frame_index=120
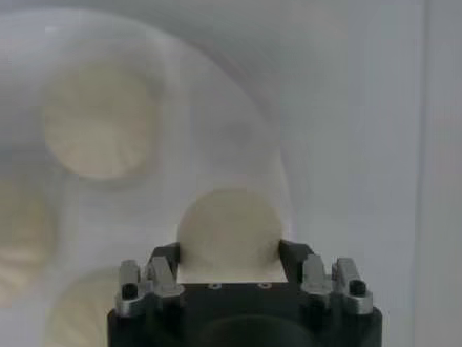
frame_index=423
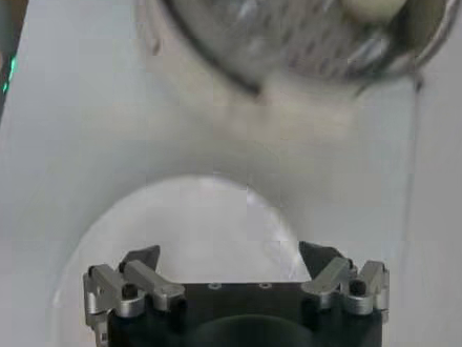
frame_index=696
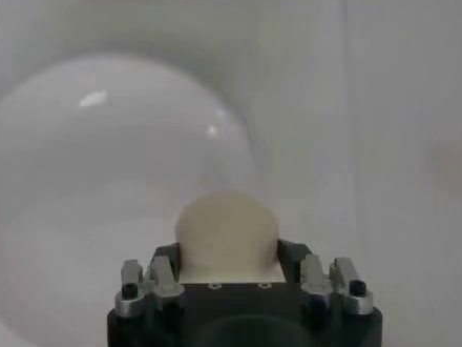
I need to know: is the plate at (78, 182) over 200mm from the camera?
Yes.

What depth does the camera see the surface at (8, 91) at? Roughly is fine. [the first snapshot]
222mm.

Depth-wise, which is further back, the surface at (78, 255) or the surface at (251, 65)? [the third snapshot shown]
The surface at (251, 65).

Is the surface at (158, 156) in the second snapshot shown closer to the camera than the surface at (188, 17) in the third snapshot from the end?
No.

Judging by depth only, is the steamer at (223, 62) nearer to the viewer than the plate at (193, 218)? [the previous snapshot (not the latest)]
Yes.

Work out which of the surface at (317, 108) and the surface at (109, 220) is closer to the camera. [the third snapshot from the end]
The surface at (109, 220).

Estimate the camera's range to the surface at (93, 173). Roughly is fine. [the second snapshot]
393mm.

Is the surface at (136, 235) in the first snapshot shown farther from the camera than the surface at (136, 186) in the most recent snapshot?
No.

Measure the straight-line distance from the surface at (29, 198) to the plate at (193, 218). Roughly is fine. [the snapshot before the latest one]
184mm.

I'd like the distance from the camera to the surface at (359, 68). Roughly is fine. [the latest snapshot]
500mm.

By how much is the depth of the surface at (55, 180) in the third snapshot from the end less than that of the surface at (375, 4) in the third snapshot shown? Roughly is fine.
270mm.

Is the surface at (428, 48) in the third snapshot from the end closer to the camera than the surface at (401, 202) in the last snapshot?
Yes.

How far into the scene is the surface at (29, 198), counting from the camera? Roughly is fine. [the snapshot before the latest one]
369mm.

